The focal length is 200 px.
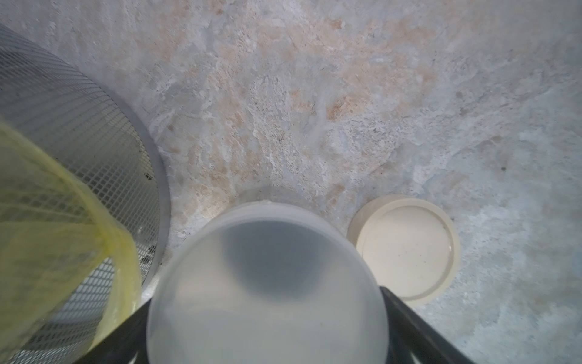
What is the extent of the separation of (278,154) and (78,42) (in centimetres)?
18.2

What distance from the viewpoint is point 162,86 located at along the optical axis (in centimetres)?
16.6

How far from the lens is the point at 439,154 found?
0.554ft

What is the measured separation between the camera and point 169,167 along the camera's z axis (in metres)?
0.171

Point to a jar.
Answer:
(266,277)

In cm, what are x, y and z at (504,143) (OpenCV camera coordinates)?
(18.7, -3.0, 16.8)

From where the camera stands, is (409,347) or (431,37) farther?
(431,37)

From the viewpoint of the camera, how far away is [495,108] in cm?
16.6

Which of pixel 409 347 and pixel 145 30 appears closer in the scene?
pixel 409 347

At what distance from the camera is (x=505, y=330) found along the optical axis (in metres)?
0.179

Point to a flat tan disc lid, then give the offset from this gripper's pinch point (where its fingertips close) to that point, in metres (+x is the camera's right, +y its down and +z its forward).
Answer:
(406, 249), offset (0.100, -0.001, 0.065)

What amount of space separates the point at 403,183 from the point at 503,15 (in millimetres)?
145

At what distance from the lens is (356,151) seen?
16.9 cm

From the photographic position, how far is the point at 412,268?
0.528ft

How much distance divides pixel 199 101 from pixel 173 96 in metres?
0.022

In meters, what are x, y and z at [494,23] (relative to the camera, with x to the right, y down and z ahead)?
(0.172, -0.117, 0.162)

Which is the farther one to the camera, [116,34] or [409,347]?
[116,34]

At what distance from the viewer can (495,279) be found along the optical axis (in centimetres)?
17.6

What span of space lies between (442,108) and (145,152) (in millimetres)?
238
